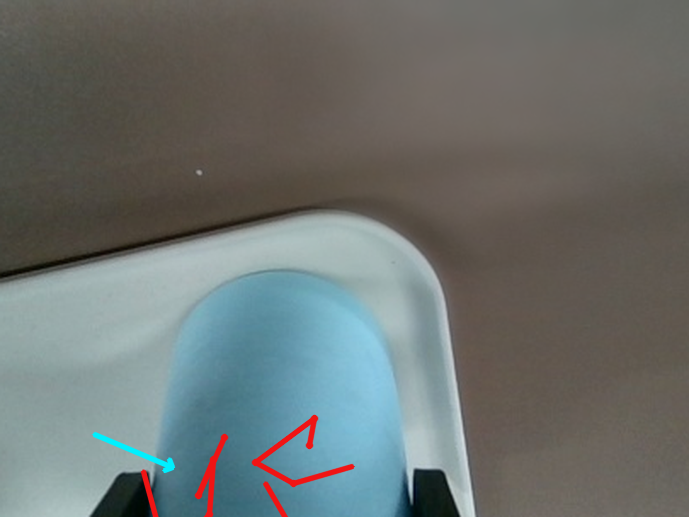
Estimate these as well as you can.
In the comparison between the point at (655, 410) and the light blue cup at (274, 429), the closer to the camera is the light blue cup at (274, 429).
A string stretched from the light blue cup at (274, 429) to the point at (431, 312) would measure 7.3 centimetres.
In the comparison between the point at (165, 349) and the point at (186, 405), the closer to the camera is the point at (186, 405).
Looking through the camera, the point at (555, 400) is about 21.8 centimetres away.
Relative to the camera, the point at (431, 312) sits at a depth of 19.6 centimetres.
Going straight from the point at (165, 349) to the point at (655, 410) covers 16.2 centimetres.
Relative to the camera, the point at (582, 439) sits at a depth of 22.6 centimetres.
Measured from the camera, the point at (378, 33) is 16.7 centimetres away.
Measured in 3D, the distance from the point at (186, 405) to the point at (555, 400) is 12.5 centimetres.
